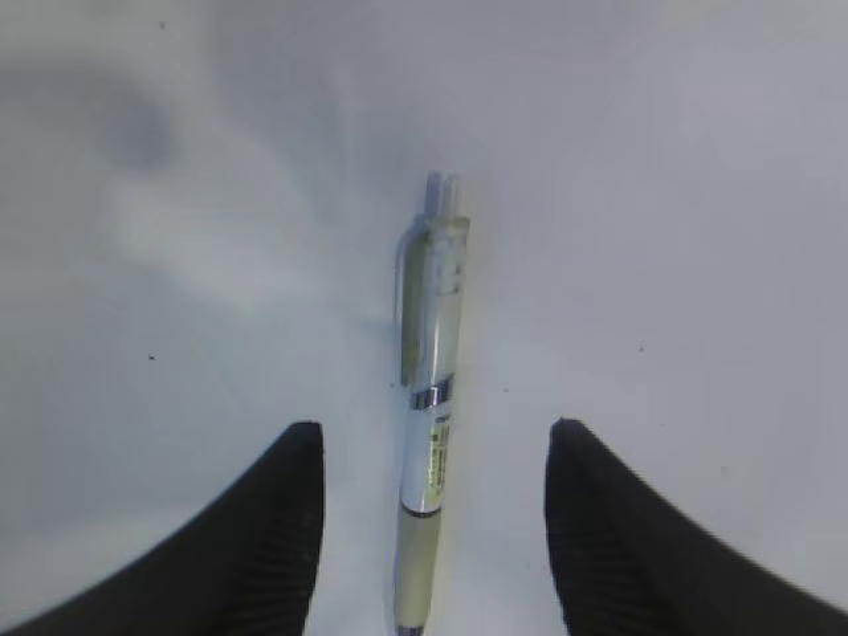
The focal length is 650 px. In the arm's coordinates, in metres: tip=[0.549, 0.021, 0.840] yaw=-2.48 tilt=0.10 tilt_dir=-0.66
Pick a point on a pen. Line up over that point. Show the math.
Pen: pixel (429, 412)
Where the gripper would land: (439, 364)
Error right in the picture ≈ -0.002 m
Error up in the picture ≈ -0.014 m
Picture right, in the arm's axes = (cos(yaw), sin(yaw)) = (cos(-2.48), sin(-2.48)) = (-0.789, -0.614)
Picture up, in the arm's axes = (-sin(yaw), cos(yaw)) = (0.614, -0.789)
Move = error right · picture right + error up · picture up = -0.002 · (-0.789, -0.614) + (-0.014) · (0.614, -0.789) = (-0.007, 0.012) m
Target = tip + move = (0.549, 0.021) + (-0.007, 0.012) = (0.542, 0.033) m
Distance to move = √((-0.007)² + 0.012²) = 0.014 m
Lined up before moving (within 0.02 m)? 0.014 < 0.02, so yes
